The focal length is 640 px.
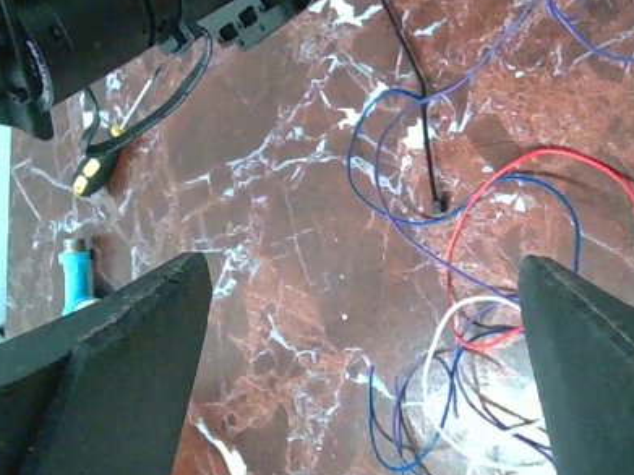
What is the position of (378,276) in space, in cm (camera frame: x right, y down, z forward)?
(3.6, 2.2, 37.2)

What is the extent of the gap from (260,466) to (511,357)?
0.23 meters

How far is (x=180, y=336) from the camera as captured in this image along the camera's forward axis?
0.13 m

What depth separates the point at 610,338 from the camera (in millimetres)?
90

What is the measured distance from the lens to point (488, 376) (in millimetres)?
325

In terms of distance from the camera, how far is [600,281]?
278 millimetres

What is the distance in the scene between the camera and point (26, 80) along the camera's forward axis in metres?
0.23

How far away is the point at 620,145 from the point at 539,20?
0.233 ft

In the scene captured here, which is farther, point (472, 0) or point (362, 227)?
point (362, 227)

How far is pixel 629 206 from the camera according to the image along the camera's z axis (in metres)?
0.27

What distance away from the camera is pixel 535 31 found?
28.8 cm

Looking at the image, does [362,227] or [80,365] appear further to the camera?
[362,227]

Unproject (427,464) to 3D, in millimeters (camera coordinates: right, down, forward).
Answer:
(62, 126, 360)

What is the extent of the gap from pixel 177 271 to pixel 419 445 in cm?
27.0

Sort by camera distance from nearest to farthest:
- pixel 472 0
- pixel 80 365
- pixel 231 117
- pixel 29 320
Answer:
pixel 80 365 → pixel 472 0 → pixel 231 117 → pixel 29 320

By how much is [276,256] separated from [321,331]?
60mm

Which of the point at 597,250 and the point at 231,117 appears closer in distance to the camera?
the point at 597,250

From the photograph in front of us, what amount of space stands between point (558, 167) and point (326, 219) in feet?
0.51

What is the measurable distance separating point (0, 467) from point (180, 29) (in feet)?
0.75

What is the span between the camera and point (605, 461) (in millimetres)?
94

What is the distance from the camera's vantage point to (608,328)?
3.66 inches

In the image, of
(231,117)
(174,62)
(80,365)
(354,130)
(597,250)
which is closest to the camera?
(80,365)

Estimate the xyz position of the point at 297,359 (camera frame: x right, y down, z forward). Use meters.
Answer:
(-0.012, 0.079, 0.429)
